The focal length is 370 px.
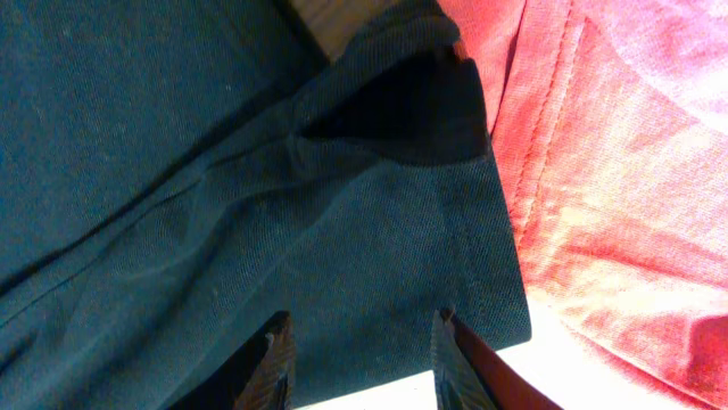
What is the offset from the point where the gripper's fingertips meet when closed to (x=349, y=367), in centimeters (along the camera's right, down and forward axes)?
(-0.4, 3.3, 5.7)

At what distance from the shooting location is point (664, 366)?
0.434 feet

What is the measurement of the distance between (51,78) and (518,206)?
0.546ft

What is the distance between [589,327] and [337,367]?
98 mm

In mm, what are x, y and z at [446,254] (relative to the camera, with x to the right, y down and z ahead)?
(30, 18, 127)

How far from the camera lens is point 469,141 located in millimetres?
112

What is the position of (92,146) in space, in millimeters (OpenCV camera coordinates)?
(-100, -21, 137)

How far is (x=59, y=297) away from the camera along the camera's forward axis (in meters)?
0.160

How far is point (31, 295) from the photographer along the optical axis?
0.530 feet

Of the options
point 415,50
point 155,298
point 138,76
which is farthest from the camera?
point 155,298

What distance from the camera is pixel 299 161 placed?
4.91 inches

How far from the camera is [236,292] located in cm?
14.5

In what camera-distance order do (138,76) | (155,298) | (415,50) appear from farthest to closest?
(155,298) > (138,76) > (415,50)

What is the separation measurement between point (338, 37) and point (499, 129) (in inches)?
2.30

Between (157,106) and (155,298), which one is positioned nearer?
(157,106)

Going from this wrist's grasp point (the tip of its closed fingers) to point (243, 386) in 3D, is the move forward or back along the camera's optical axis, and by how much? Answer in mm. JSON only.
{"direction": "back", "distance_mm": 34}

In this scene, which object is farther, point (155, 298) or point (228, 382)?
point (155, 298)

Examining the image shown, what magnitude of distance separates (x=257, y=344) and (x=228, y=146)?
7.7cm

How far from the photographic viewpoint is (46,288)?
0.523ft

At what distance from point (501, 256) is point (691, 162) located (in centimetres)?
6.4

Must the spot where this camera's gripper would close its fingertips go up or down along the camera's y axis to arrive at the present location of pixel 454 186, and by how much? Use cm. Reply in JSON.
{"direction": "up", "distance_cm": 4.0}

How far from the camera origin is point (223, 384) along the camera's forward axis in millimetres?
60

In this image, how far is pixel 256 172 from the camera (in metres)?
0.127

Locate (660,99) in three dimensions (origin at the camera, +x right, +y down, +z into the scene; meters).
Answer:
(0.087, -0.030, 0.106)

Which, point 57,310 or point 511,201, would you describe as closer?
point 511,201

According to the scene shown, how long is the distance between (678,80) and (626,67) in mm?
13

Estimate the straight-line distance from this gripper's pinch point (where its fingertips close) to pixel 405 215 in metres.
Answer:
0.048
